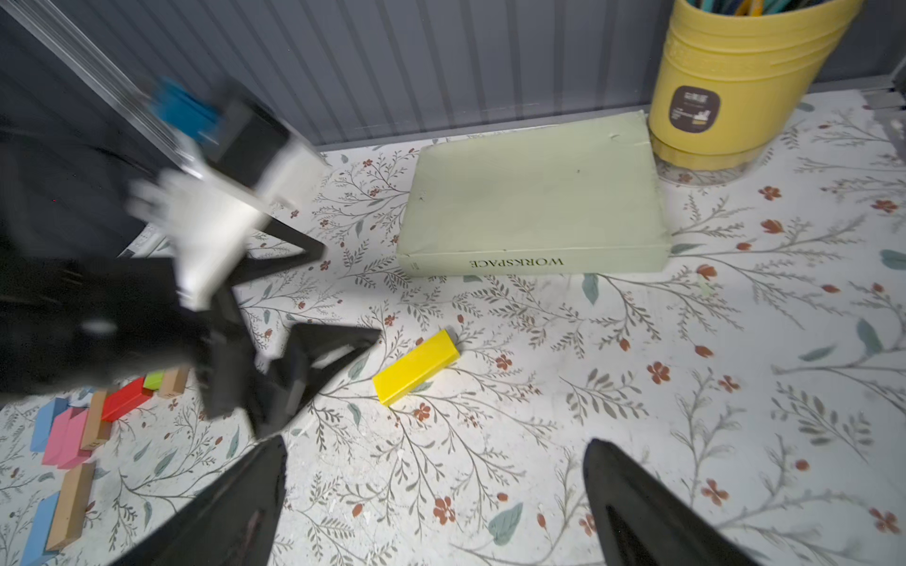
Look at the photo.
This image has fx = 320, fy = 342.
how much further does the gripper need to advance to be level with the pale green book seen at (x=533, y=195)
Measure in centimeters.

28.5 cm

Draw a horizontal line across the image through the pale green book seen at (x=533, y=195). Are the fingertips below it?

Yes

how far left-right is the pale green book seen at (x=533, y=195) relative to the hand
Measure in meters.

Right 0.100 m

